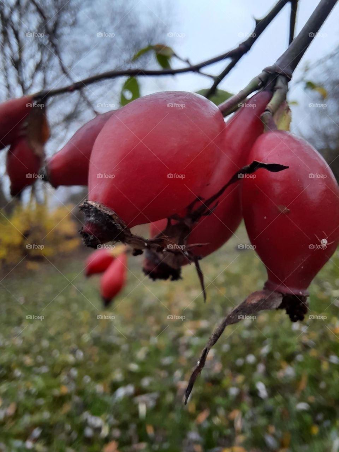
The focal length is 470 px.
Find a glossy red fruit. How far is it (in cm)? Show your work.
Pixel: (224, 172)
Opposite edges: (202, 256), (256, 93)
Size in pixels = √((256 − 202)² + (256 − 93)²) = 172 px
Physical size ≈ 2.2 cm
Distance from the camera = focal length × physical size ÷ size in pixels = 470 × 2.2 ÷ 172 = 6.0 cm
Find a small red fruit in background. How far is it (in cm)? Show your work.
Pixel: (76, 154)
Opposite edges: (54, 186), (113, 110)
Size in pixels = √((113 − 54)² + (186 − 110)²) = 96 px
Physical size ≈ 1.3 cm
Distance from the camera = focal length × physical size ÷ size in pixels = 470 × 1.3 ÷ 96 = 6.4 cm
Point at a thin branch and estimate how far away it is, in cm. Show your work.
Pixel: (135, 73)
Opposite edges: (35, 95), (240, 49)
Size in pixels = √((240 − 35)² + (95 − 49)²) = 210 px
Physical size ≈ 3.2 cm
Distance from the camera = focal length × physical size ÷ size in pixels = 470 × 3.2 ÷ 210 = 7.2 cm
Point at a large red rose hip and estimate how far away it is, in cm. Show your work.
Pixel: (154, 158)
Opposite edges: (85, 233), (209, 102)
Size in pixels = √((209 − 85)² + (233 − 102)²) = 180 px
Physical size ≈ 2.0 cm
Distance from the camera = focal length × physical size ÷ size in pixels = 470 × 2.0 ÷ 180 = 5.2 cm
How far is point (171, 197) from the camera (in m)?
0.053
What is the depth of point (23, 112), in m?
0.071
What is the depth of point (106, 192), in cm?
5.1
